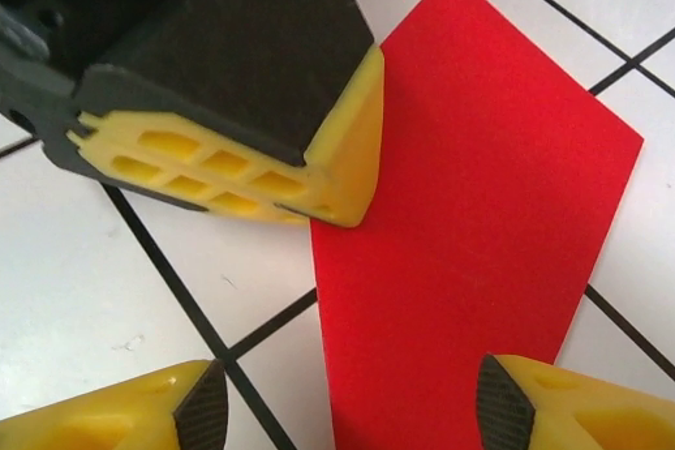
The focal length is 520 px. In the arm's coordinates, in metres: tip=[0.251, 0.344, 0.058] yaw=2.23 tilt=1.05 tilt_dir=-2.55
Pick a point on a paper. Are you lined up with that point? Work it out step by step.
Paper: at (473, 217)
Going straight down, the gripper lands at: (334, 429)
Offset right in the image: about 0.042 m
Offset up in the image: about 0.060 m
Image right, in the arm's axes = (cos(yaw), sin(yaw)) = (cos(2.23), sin(2.23)) = (-0.612, 0.790)
Image up, in the arm's axes = (-sin(yaw), cos(yaw)) = (-0.790, -0.612)
Move = offset right * image right + offset up * image up = 0.042 * (-0.612, 0.790) + 0.060 * (-0.790, -0.612) = (-0.073, -0.004) m
Target = tip + move = (0.251, 0.344) + (-0.073, -0.004) = (0.178, 0.340) m
Length of the move = sqrt((-0.073)^2 + (-0.004)^2) = 0.073 m
Lined up (within 0.02 m)? 0.073 >= 0.02, so no
